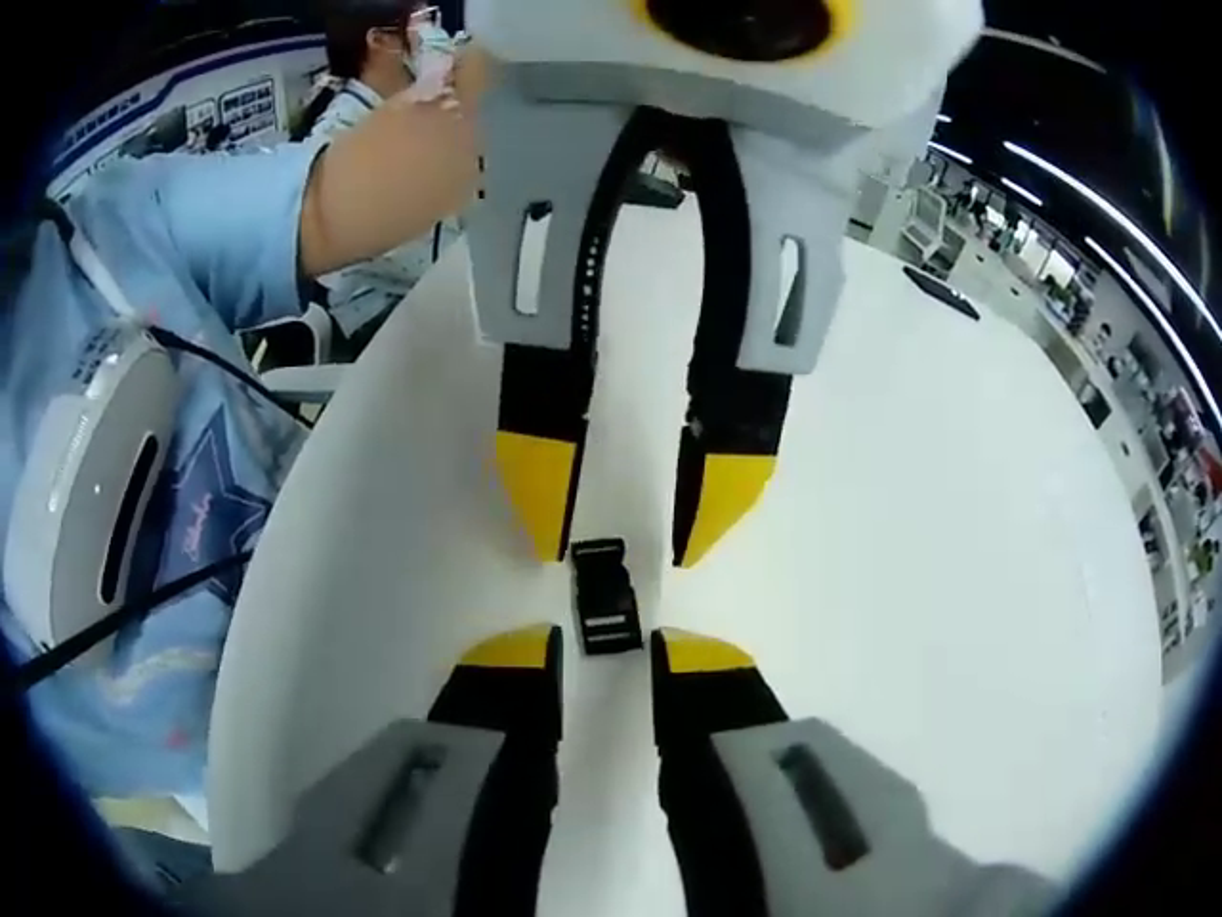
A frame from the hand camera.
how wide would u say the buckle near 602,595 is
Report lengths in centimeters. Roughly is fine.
2 centimeters
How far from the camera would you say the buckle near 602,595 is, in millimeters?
127 millimeters
